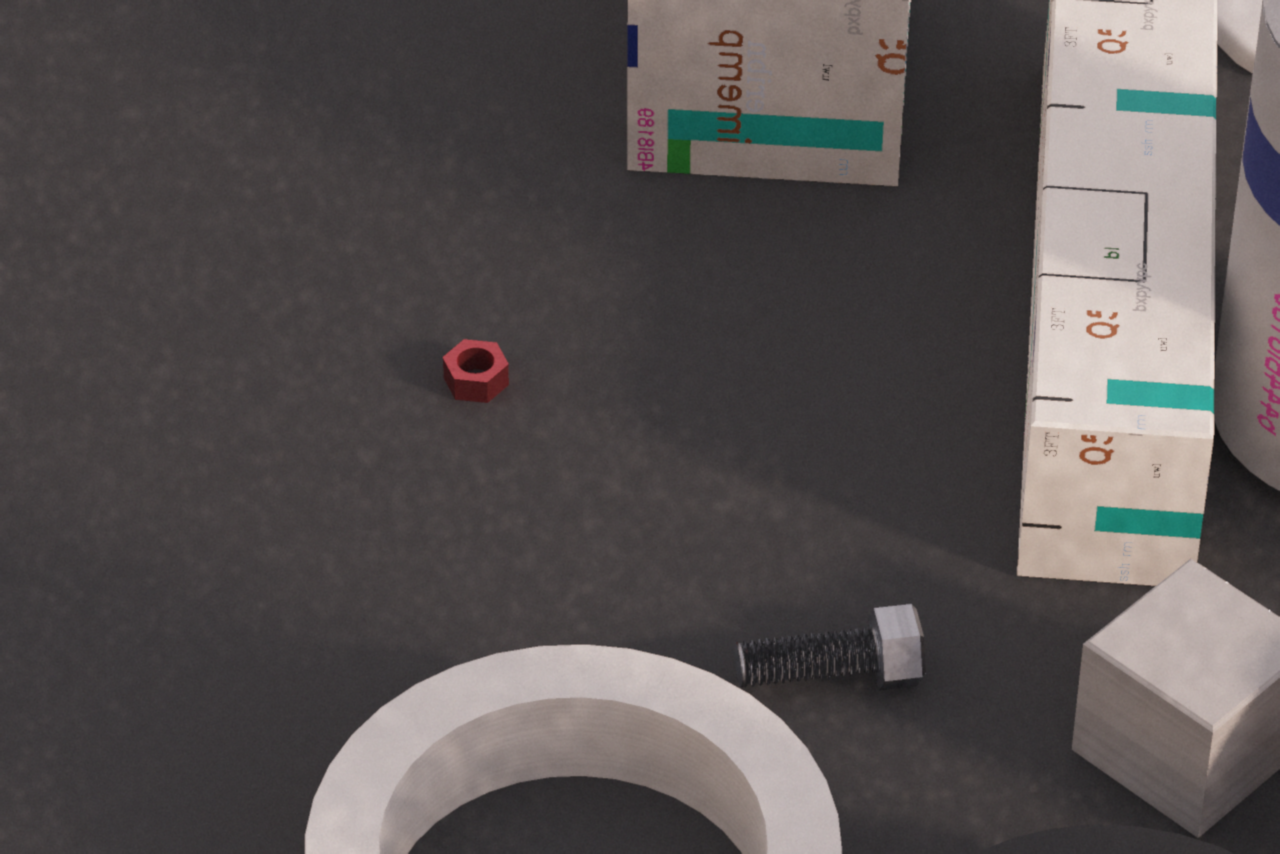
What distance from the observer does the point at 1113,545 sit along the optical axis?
944 millimetres

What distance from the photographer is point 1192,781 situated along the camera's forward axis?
0.892m

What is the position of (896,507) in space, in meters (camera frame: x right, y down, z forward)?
(0.056, 0.018, 0.969)

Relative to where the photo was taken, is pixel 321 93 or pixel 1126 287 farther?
pixel 321 93

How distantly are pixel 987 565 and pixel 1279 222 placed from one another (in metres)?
0.099

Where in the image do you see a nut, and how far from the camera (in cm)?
[475, 360], 99.7 cm

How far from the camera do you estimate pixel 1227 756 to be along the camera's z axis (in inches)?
35.06

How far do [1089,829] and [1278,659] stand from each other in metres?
0.055

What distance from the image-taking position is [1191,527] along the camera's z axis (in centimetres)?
93.8

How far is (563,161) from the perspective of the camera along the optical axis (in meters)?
1.050

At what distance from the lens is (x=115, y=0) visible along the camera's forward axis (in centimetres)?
109.2

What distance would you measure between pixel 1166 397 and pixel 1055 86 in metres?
0.101

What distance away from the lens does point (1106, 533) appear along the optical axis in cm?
94.2

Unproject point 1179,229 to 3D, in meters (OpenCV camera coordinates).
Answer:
(0.117, -0.043, 0.964)

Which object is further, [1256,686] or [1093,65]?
[1093,65]

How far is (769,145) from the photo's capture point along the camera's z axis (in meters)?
1.038

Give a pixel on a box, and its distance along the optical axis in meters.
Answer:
(1122, 293), 0.950 meters

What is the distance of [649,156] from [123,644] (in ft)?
0.615
